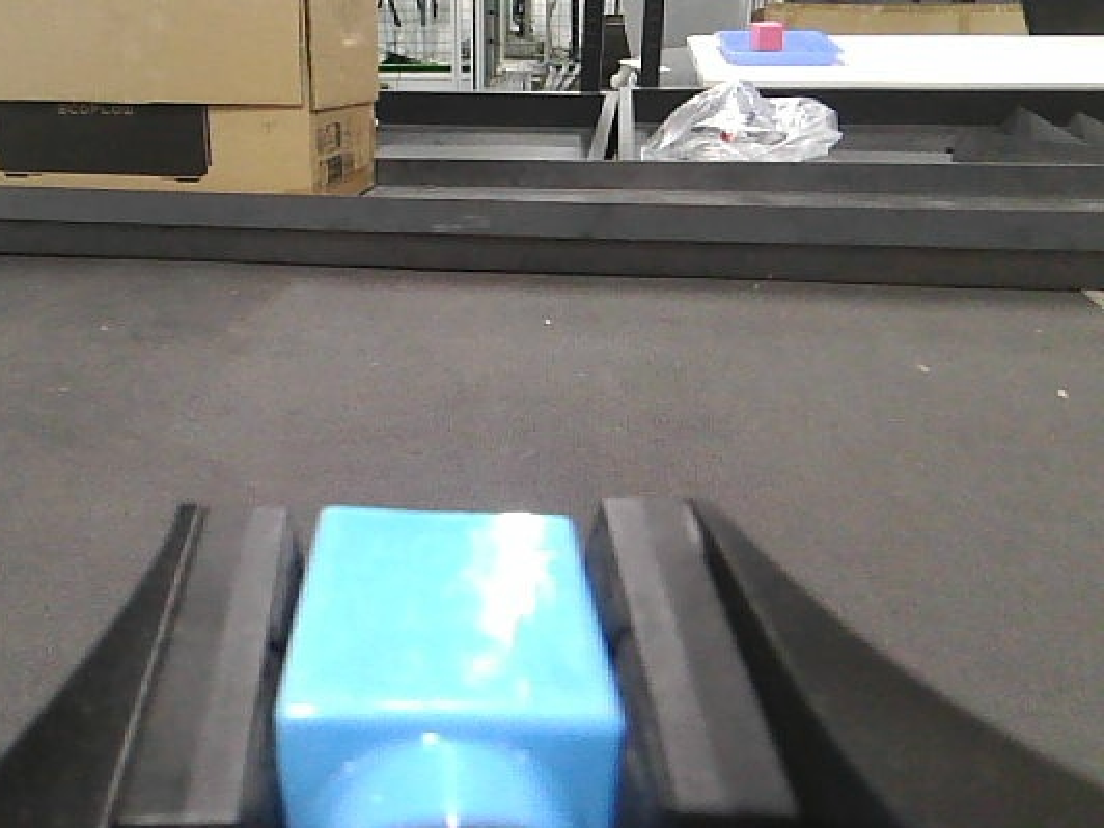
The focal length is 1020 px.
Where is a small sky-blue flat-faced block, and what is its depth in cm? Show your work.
Pixel: (453, 631)
Edge pixels: (283, 668), (611, 668)
Size in the image = 611 − 283 = 328 px
True size ≈ 2.7 cm
Distance = focal length × true size ÷ size in the image = 1020 × 2.7 ÷ 328 = 8.4 cm
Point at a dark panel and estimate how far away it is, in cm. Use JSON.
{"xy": [100, 142], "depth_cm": 105.9}
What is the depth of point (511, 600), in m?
0.10
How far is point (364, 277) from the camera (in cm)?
101.9
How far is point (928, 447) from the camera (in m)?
0.71
